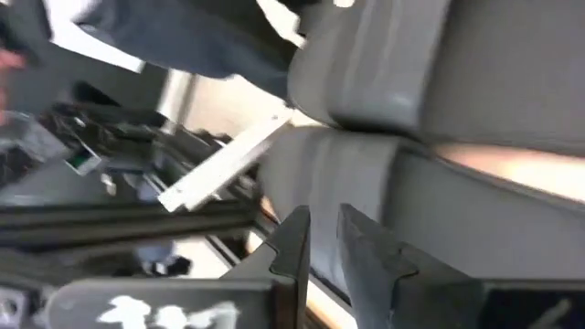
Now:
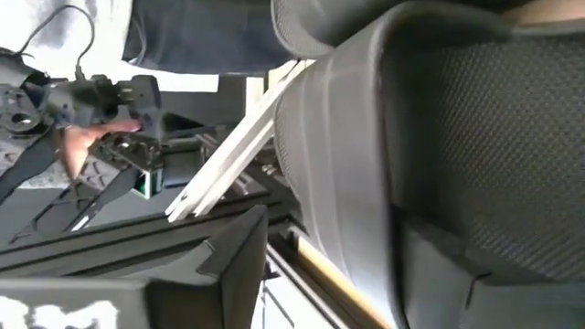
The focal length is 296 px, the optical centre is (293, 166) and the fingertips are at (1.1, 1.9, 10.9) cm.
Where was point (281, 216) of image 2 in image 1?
[245, 221]
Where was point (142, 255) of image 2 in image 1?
[133, 235]
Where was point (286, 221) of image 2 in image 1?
[249, 226]
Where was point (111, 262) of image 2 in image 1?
[104, 238]
